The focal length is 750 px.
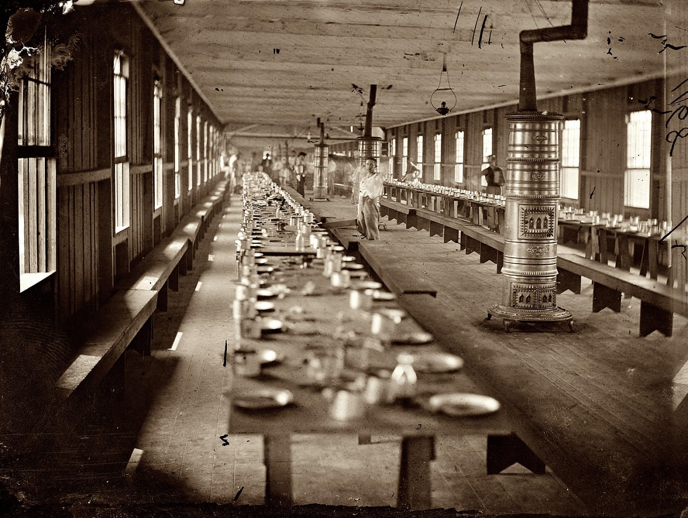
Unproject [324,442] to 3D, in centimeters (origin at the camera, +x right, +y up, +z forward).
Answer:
(-11, -102, 415)

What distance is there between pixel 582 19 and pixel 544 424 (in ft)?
11.5

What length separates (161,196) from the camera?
10305 mm

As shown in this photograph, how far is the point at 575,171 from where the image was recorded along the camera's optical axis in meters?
13.8

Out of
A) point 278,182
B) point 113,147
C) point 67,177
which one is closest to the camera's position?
point 67,177

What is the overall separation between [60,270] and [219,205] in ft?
67.5

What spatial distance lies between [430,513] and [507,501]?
712 millimetres

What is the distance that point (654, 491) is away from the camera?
3617 millimetres

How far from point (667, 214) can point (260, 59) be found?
21.0 ft

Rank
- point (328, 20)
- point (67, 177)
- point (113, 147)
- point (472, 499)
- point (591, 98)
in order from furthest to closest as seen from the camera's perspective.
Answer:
point (591, 98) > point (328, 20) > point (113, 147) > point (67, 177) > point (472, 499)

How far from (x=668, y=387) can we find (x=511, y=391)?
1620mm

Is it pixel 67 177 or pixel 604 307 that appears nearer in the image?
pixel 67 177

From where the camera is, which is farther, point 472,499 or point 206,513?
point 472,499

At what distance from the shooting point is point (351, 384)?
430 centimetres

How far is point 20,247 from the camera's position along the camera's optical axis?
386 cm

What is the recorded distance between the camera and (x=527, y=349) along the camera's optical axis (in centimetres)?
677

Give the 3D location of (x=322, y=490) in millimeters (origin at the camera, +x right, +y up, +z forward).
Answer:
(-107, -1152, 3736)

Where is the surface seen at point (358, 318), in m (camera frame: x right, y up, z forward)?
(0.09, -0.37, 4.69)

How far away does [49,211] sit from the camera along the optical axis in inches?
166

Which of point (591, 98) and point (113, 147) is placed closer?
point (113, 147)

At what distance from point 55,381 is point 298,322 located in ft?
4.86

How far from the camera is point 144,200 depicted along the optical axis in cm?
852

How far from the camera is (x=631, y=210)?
12375 millimetres
